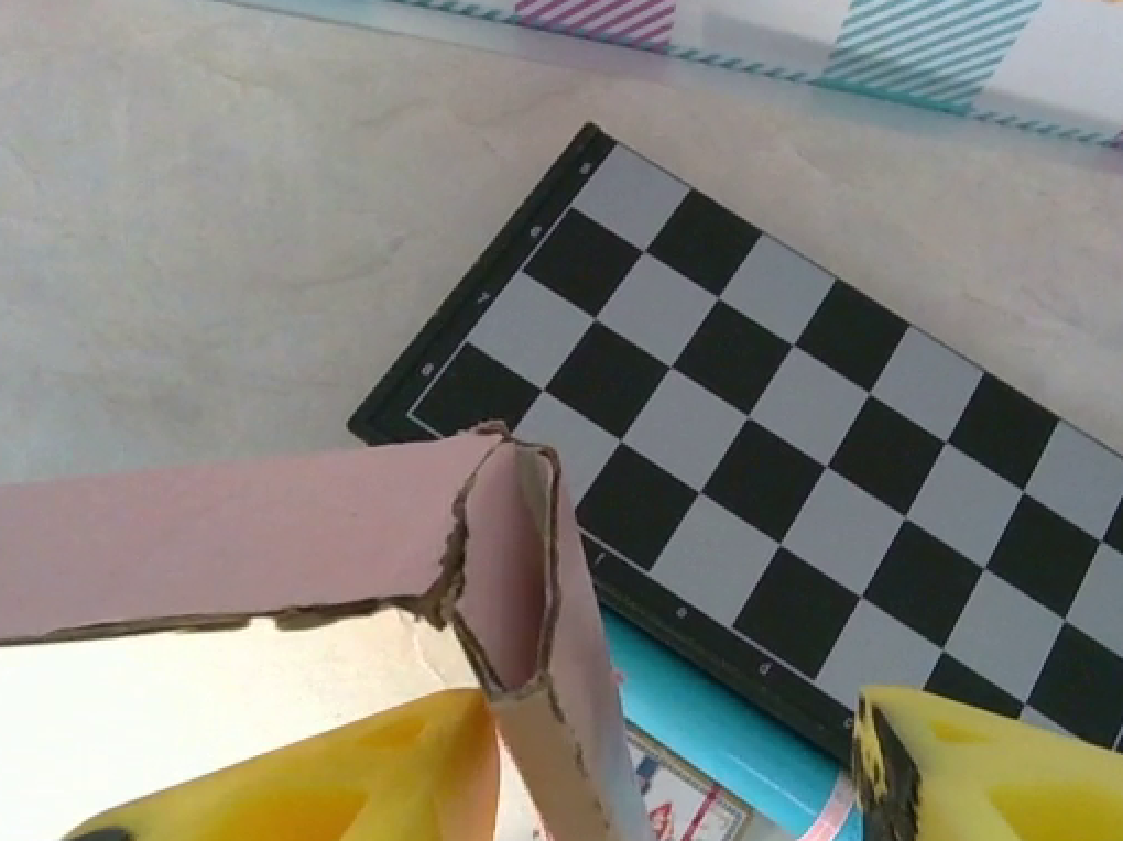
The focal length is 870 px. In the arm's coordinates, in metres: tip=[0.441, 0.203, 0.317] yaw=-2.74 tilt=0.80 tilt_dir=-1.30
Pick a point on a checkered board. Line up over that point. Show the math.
Checkered board: pixel (826, 507)
Going straight down, the gripper lands at: (583, 710)
Error right in the image ~ 0.099 m
Error up in the image ~ 0.081 m
Image right, in the arm's axes = (cos(yaw), sin(yaw)) = (cos(-2.74), sin(-2.74)) = (-0.920, -0.391)
Image up, in the arm's axes = (-sin(yaw), cos(yaw)) = (0.391, -0.920)
Move = error right * image right + error up * image up = 0.099 * (-0.920, -0.391) + 0.081 * (0.391, -0.920) = (-0.059, -0.113) m
Target = tip + move = (0.441, 0.203) + (-0.059, -0.113) = (0.382, 0.090) m
Length of the move = sqrt((-0.059)**2 + (-0.113)**2) = 0.127 m
Lined up before moving (within 0.02 m)? 0.127 >= 0.02, so no
